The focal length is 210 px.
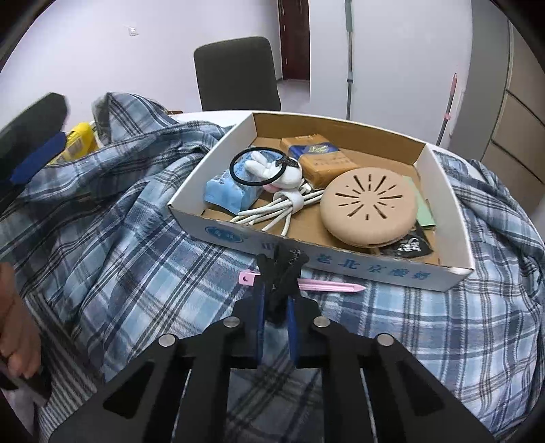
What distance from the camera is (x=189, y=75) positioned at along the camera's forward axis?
1570 millimetres

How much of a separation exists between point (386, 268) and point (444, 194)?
0.120 m

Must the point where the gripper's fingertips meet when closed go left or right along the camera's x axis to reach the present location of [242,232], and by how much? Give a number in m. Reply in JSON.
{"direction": "left", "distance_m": 0.020}

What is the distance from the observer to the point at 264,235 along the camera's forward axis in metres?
0.132

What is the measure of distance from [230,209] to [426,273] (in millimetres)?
166

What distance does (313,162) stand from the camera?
186 millimetres

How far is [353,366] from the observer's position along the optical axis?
0.053 metres

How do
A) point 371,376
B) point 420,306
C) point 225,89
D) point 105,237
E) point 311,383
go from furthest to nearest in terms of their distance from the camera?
1. point 225,89
2. point 105,237
3. point 420,306
4. point 311,383
5. point 371,376

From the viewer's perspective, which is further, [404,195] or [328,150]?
[328,150]

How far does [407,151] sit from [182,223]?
10.72 inches

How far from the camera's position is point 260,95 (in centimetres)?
88.4

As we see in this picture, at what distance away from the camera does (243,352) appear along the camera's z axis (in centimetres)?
6.6

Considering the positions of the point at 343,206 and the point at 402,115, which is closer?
the point at 343,206

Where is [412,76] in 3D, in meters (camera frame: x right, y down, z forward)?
(0.790, -0.845, 0.732)

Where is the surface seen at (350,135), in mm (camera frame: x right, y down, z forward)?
(100, -117, 234)

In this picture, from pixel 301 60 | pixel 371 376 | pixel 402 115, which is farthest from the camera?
pixel 301 60

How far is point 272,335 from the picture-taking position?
12.4 centimetres

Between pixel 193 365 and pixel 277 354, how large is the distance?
0.256 ft

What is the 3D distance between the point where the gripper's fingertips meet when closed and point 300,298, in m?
0.034

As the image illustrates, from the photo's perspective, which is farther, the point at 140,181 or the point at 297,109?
the point at 297,109

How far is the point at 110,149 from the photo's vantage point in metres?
0.190

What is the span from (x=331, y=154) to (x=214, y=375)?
0.209 metres

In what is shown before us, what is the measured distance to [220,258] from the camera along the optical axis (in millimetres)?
166

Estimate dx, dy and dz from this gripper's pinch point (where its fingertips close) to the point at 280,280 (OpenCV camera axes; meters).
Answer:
(0.004, -0.006, -0.012)

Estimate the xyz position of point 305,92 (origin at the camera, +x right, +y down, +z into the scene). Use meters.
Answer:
(0.548, -2.174, 2.842)

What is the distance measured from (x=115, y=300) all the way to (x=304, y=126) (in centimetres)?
28.5

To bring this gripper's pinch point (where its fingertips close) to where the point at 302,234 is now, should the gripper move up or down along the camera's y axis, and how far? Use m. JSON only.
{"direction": "up", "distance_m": 0.031}
